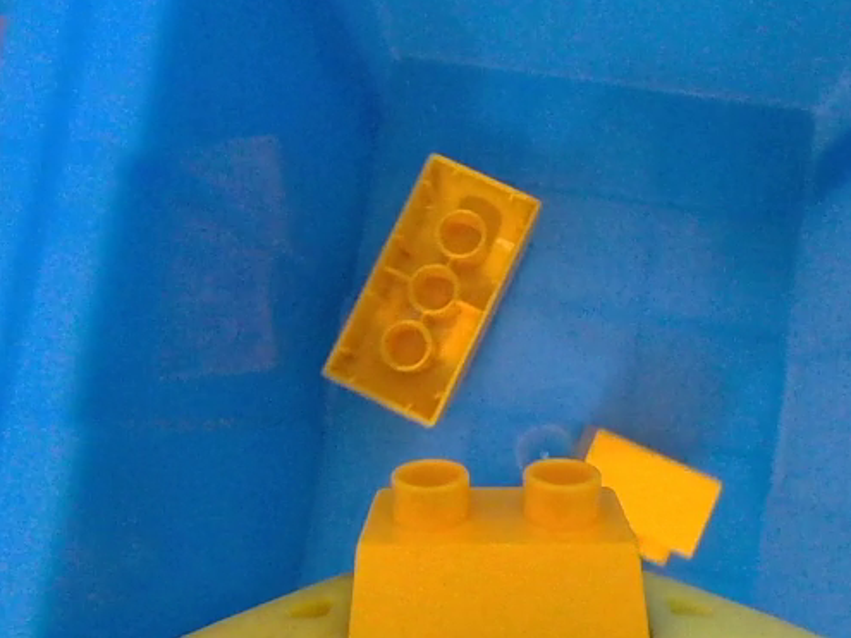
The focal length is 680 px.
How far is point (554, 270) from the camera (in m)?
0.194
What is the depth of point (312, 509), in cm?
19.0
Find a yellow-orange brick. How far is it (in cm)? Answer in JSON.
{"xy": [495, 606], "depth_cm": 6.7}
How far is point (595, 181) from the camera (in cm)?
19.6
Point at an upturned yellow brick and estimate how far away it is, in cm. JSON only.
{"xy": [432, 284], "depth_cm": 17.8}
